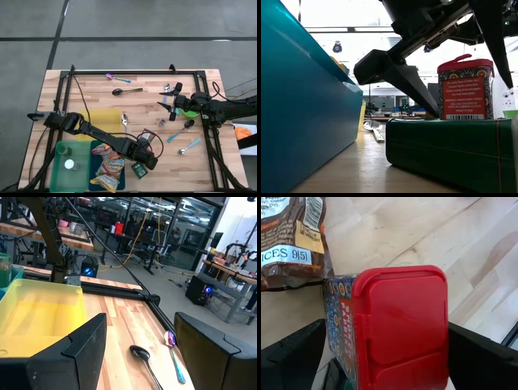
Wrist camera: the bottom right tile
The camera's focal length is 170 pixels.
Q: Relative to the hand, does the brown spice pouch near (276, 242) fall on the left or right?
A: left
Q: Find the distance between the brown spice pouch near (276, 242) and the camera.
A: about 9.3 cm
